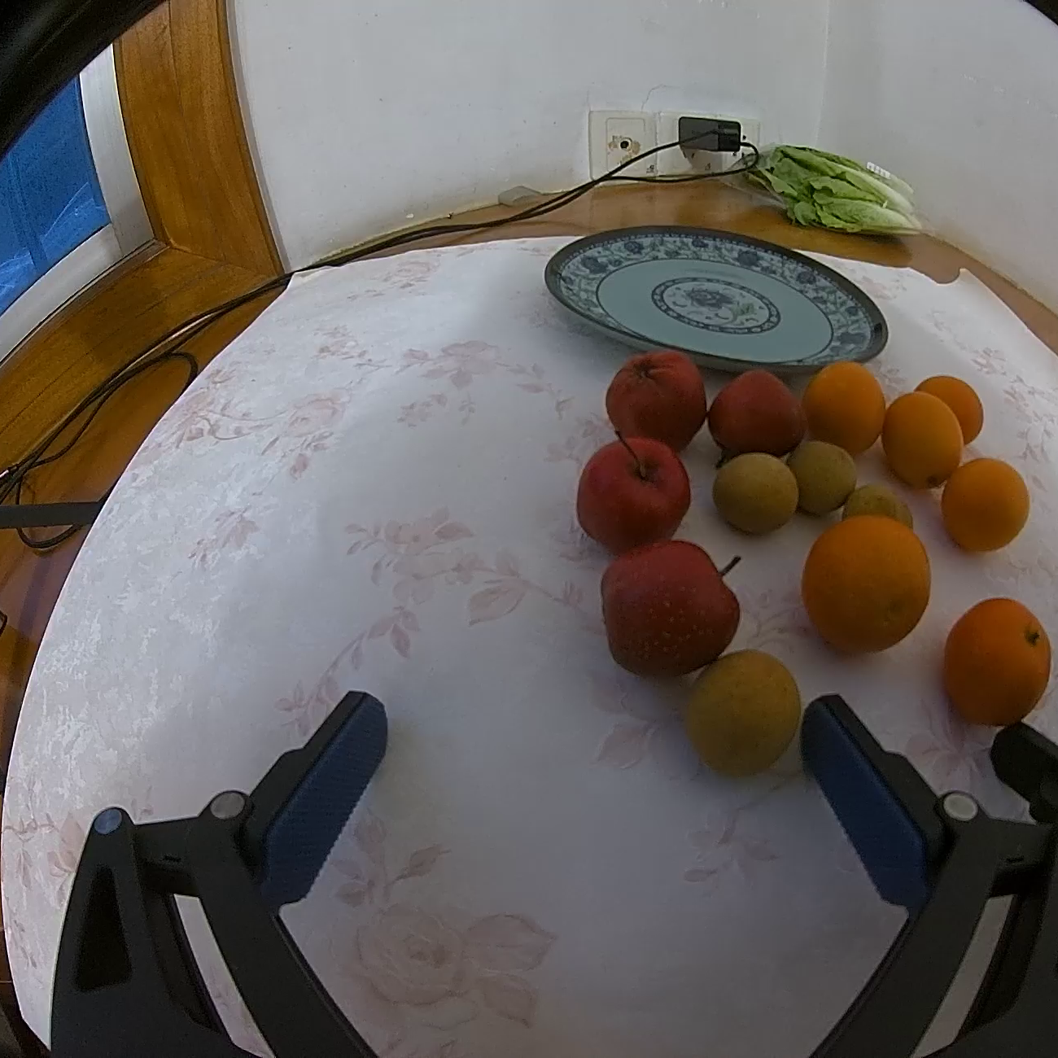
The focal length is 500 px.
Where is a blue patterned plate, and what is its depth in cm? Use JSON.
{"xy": [737, 303], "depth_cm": 23.0}
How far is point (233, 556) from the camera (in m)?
0.14
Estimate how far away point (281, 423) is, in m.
0.18
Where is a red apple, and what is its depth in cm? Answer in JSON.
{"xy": [656, 398], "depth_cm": 14.2}
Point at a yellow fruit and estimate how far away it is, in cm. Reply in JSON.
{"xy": [742, 710], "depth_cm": 9.2}
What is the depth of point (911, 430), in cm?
14.5
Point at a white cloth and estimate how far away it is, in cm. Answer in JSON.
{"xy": [353, 504], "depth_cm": 15.1}
